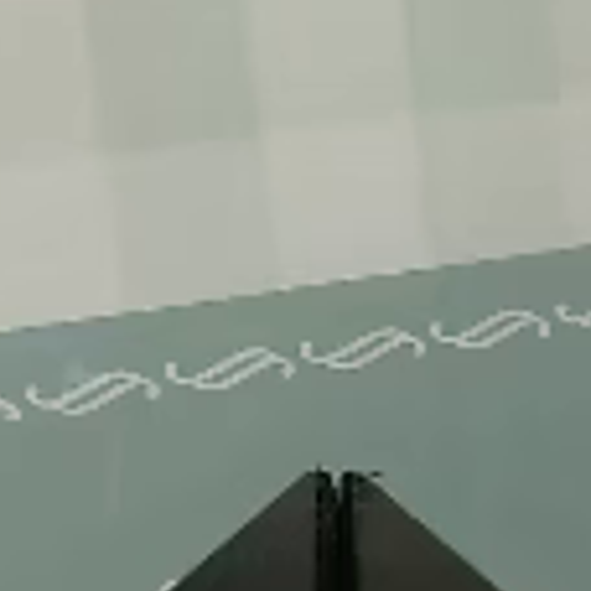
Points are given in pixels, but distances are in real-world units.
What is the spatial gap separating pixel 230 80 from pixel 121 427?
0.301 feet

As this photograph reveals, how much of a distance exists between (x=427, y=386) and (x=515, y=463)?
0.110ft

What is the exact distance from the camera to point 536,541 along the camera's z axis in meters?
0.34

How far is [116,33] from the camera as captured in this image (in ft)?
1.00

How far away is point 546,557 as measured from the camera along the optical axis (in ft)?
1.12

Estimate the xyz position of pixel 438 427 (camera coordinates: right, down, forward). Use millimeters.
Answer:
(38, 35, 331)

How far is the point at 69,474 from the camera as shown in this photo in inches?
12.53

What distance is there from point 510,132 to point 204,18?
0.273 feet

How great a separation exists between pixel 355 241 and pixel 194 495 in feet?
0.26

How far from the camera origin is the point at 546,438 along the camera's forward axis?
1.102ft

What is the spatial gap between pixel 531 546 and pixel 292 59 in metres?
0.15

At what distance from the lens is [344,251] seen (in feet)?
1.05

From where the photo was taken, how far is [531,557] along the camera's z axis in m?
0.34

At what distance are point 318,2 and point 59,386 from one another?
116mm

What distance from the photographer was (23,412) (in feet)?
1.03

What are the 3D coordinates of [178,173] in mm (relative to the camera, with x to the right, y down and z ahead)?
(-29, -30, 312)

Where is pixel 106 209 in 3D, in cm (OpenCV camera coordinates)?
(-4.7, -2.1, 31.1)

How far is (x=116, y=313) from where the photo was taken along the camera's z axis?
1.032ft
